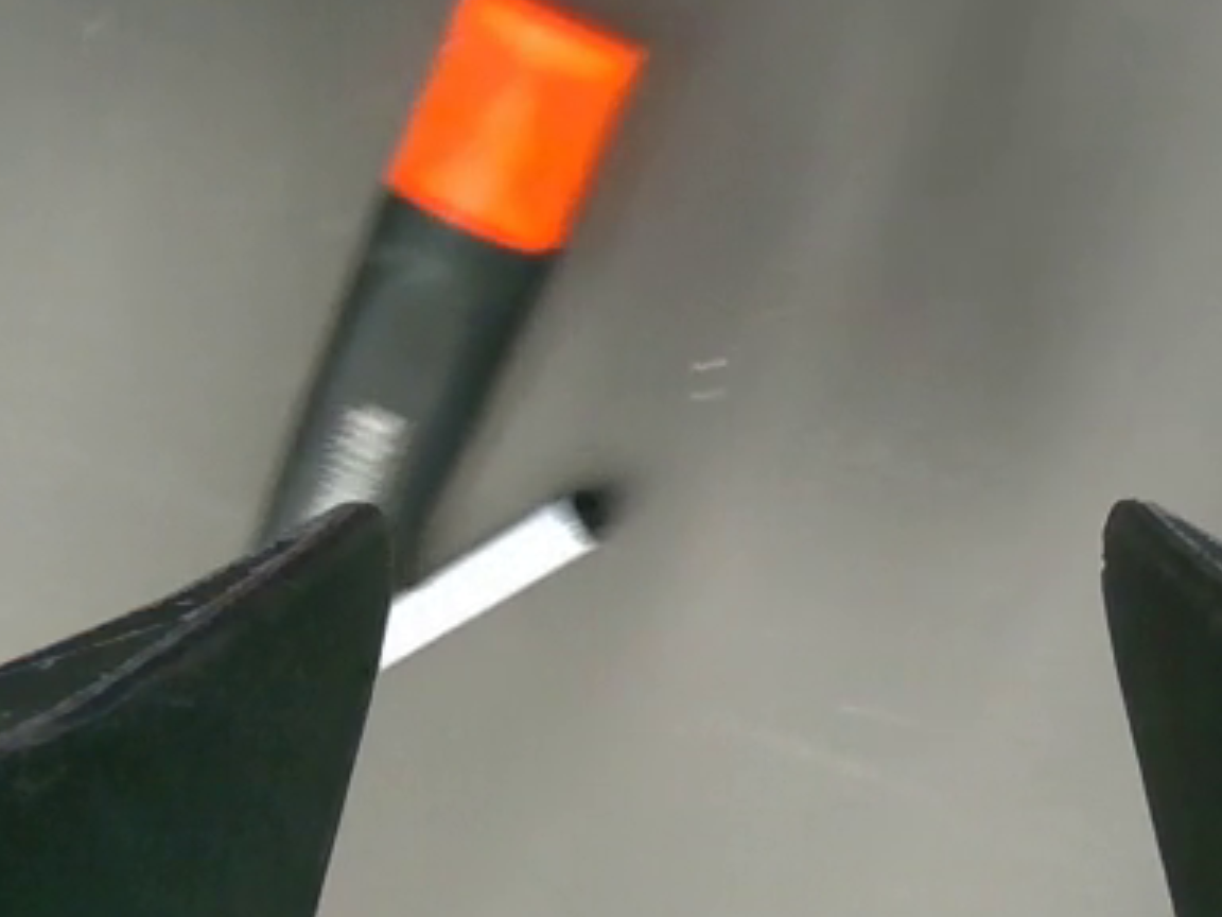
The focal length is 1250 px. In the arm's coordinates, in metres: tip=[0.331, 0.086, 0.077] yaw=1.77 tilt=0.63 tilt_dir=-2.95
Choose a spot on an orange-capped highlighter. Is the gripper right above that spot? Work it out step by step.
Orange-capped highlighter: at (526, 93)
Where the gripper would land: (748, 391)
Offset right in the picture ≈ -0.032 m
Offset up in the picture ≈ 0.049 m
Picture right, in the arm's axes = (cos(yaw), sin(yaw)) = (cos(1.77), sin(1.77)) = (-0.198, 0.980)
Picture up, in the arm's axes = (-sin(yaw), cos(yaw)) = (-0.980, -0.198)
Move = offset right × picture right + offset up × picture up = -0.032 × (-0.198, 0.980) + 0.049 × (-0.980, -0.198) = (-0.042, -0.041) m
Target = tip + move = (0.331, 0.086) + (-0.042, -0.041) = (0.289, 0.045) m
Distance to move = √((-0.042)² + (-0.041)²) = 0.059 m
Lined up (within 0.02 m)? 0.059 ≥ 0.02, so no
